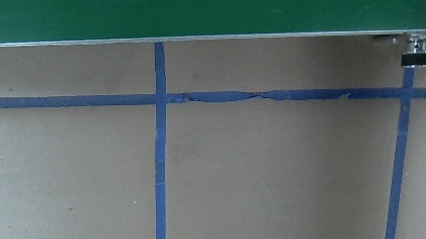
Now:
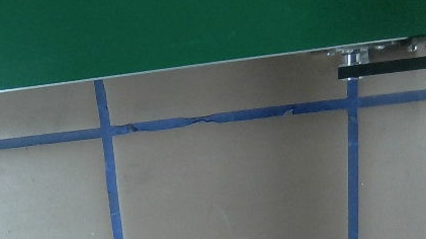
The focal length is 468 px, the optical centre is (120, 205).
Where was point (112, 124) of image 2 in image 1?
[168, 91]
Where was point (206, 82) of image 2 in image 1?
[268, 57]
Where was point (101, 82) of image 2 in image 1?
[161, 46]
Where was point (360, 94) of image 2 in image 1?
[415, 85]
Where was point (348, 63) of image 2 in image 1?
[413, 50]
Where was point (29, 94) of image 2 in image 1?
[86, 52]
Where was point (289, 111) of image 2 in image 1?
[346, 95]
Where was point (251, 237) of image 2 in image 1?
[293, 218]
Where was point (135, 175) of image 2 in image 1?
[185, 146]
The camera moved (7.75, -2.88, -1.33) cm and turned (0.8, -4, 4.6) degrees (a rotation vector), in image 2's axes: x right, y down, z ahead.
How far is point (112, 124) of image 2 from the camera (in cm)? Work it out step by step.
Same point in image 1: (168, 91)
Lens distortion: small
With the camera's turn undone = (168, 91) rotated by (-0.8, 4, -4.6) degrees = (192, 92)
Disparity in x = 192 − 112 = 80 px
Pixels from centre = 192 − 120 = 72 px
Depth = (focal length × move right − pixels from centre × move ahead) ÷ disparity = (468 × 7.75 − 72 × (-1.33)) ÷ 80 = (3627 − (-95.76)) ÷ 80 = 3722.76 ÷ 80 = 46.5 cm
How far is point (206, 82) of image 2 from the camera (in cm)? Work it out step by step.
Same point in image 1: (268, 57)
Lens distortion: small
With the camera's turn undone = (268, 57) rotated by (-0.8, 4, -4.6) degrees = (292, 48)
Disparity in x = 292 − 206 = 86 px
Pixels from centre = 292 − 120 = 172 px
Depth = (focal length × move right − pixels from centre × move ahead) ÷ disparity = (468 × 7.75 − 172 × (-1.33)) ÷ 86 = (3627 − (-228.76)) ÷ 86 = 3855.76 ÷ 86 = 44.8 cm
